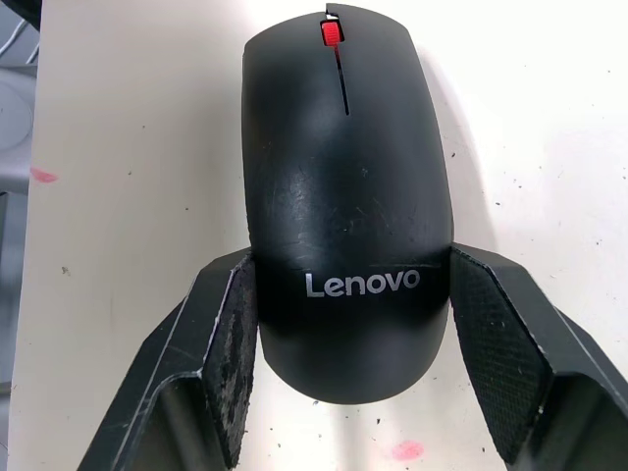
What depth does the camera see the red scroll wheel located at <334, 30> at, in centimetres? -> About 10.3 centimetres
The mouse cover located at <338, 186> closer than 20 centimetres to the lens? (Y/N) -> Y
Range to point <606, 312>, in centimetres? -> About 12.0 centimetres
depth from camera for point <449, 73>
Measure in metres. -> About 0.136 metres
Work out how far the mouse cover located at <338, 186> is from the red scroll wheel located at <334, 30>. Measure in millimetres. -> About 46 millimetres
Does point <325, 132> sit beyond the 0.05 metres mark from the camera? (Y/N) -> Y
